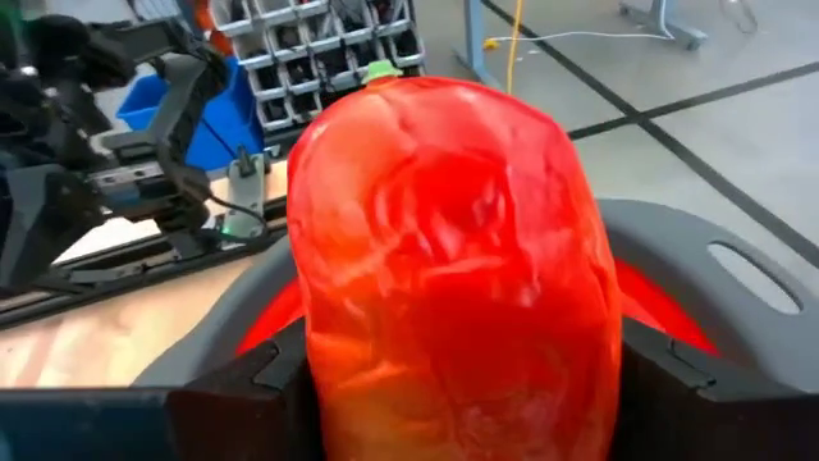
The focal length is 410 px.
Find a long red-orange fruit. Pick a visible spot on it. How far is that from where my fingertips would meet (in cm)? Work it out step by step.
Where the fingertips would meet: at (451, 302), depth ~ 10.9 cm
Long red-orange fruit: at (448, 234), depth ~ 6.6 cm
Forward = object depth - fingertip depth = 6.6 - 10.9 = -4.3 cm
Right of the fingertips ~ -0.5 cm
Down from the fingertips ~ -1.8 cm
Total distance = sqrt(forward**2 + right**2 + down**2) = sqrt((-4.3)**2 + (-0.5)**2 + (-1.8)**2) = 4.7 cm
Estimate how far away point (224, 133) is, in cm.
200.3
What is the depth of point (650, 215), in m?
0.164
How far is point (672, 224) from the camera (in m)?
0.159
